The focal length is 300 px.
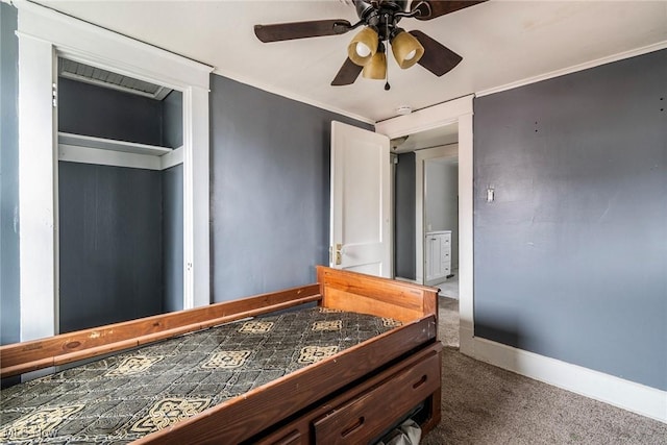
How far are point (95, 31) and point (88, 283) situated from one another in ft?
6.08

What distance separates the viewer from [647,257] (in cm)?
183

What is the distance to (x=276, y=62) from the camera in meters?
1.98

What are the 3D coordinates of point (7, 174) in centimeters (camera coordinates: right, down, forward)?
(-152, -22, 140)

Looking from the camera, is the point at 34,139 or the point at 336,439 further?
the point at 34,139

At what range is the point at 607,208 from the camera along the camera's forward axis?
1.97 meters

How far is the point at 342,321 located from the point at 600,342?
5.75 ft

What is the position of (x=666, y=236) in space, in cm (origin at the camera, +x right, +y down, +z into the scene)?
(197, 8, 177)

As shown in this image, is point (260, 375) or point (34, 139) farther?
point (34, 139)

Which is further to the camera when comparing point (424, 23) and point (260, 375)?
point (424, 23)

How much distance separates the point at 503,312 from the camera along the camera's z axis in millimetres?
2404

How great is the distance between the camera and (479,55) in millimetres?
1906

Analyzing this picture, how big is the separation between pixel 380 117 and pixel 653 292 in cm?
247

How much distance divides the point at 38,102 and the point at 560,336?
11.3ft

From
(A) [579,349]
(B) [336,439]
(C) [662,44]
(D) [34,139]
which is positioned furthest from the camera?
(A) [579,349]

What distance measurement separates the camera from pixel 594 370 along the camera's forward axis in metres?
2.02

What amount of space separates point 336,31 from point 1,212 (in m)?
1.72

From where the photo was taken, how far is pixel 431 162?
5121mm

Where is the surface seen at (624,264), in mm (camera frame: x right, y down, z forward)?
(1853, 265, 1904)

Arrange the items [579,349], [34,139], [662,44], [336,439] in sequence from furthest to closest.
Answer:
[579,349], [662,44], [34,139], [336,439]

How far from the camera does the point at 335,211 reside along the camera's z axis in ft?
8.45

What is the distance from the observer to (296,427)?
1012 mm

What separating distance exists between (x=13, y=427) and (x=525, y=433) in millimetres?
2244
